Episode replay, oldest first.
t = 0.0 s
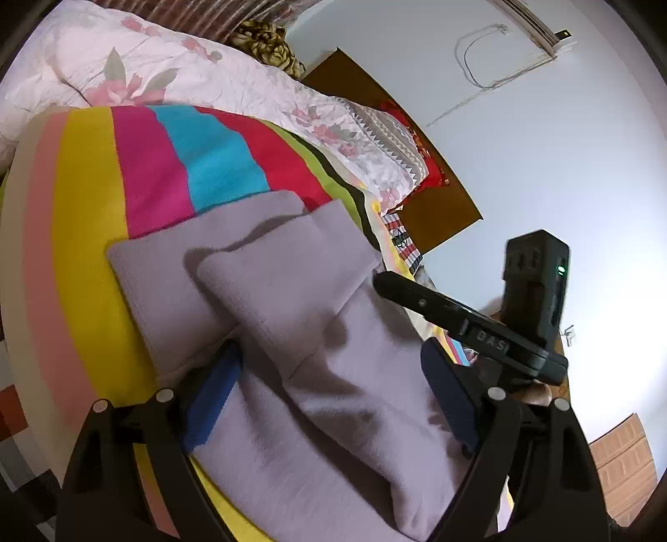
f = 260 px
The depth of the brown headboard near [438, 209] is 1391 millimeters.
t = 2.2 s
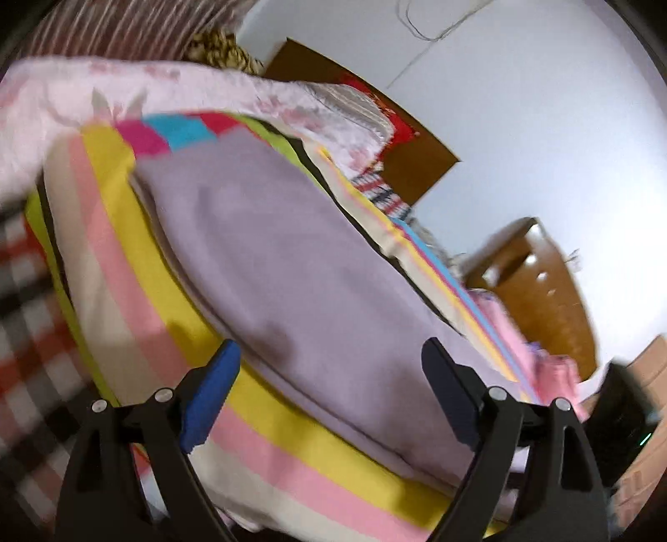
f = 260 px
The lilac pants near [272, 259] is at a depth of 174 millimeters.
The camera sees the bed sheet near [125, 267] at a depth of 126 millimeters.
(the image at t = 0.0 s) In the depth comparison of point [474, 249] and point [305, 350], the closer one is point [305, 350].
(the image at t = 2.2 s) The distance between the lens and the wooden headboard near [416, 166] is 1417 millimeters.
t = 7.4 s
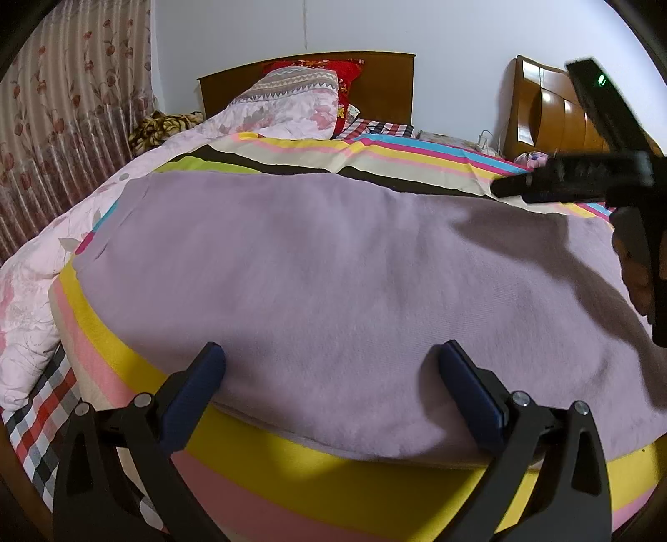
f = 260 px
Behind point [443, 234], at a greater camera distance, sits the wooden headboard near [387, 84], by 983 millimeters.
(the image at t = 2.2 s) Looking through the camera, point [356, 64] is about 1245 millimeters away.
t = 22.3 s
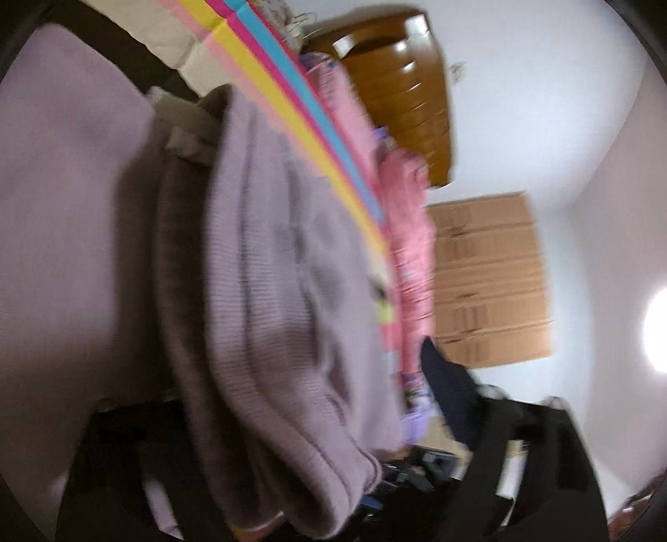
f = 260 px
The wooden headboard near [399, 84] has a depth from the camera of 1159 millimeters.
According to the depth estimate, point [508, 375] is 2333 millimeters from the camera.
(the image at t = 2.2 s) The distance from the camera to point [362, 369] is 166 millimeters.
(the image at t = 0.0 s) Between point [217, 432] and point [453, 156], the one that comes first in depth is point [217, 432].
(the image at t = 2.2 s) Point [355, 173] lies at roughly 1009 millimeters from the camera.
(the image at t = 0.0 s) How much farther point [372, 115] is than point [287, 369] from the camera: 967 millimeters.
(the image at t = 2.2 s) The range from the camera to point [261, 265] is 168 millimeters.
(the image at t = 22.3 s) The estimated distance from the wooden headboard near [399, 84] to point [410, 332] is 1386 millimeters.
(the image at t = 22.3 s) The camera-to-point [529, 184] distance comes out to 2273 millimeters.
